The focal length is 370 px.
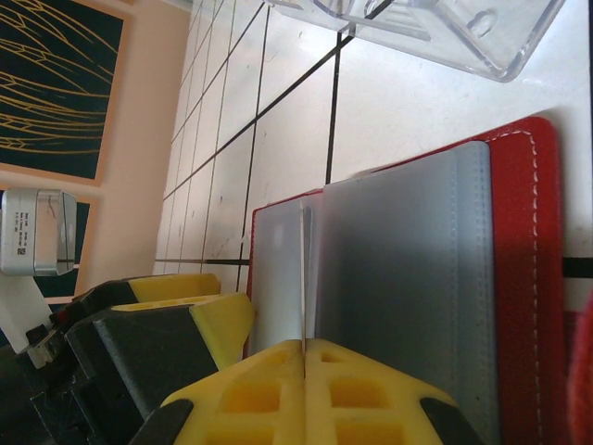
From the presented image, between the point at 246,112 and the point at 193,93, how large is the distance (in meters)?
0.270

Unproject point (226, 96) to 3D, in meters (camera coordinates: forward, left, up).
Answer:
(0.340, 0.065, 0.120)

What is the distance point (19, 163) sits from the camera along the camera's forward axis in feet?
1.911

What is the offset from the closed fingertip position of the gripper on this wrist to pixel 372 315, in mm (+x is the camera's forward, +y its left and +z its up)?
(15, -21, 8)

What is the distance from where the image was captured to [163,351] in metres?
0.145

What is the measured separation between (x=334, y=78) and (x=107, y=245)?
0.579m

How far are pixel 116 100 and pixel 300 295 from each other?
65.8cm

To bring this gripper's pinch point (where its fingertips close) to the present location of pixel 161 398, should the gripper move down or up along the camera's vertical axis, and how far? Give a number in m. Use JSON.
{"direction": "down", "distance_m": 0.033}

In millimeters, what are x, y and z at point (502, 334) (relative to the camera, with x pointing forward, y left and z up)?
(78, -44, -23)

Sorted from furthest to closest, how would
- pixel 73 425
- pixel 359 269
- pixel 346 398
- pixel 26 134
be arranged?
pixel 26 134 → pixel 73 425 → pixel 359 269 → pixel 346 398

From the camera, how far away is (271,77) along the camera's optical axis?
242mm

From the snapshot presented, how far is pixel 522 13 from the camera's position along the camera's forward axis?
90 millimetres

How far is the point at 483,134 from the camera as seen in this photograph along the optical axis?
9.2cm

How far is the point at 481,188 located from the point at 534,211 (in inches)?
0.51

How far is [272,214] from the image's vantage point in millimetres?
177

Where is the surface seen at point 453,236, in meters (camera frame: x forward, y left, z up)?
(0.089, -0.038, -0.003)

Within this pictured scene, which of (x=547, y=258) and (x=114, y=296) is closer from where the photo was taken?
(x=547, y=258)

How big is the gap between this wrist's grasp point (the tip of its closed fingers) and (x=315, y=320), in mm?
42

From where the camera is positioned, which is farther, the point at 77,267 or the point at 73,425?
the point at 77,267

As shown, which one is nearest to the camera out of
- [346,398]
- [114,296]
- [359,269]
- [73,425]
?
[346,398]

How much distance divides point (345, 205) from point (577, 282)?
70mm

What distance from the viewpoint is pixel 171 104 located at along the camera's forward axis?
692 mm

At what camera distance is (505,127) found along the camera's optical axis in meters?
0.086

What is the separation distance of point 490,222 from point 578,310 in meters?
0.024

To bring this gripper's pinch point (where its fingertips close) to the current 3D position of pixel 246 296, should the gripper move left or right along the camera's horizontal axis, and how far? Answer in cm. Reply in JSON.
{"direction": "left", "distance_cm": 2.7}

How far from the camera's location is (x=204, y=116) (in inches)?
16.46

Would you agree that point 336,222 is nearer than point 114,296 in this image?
Yes
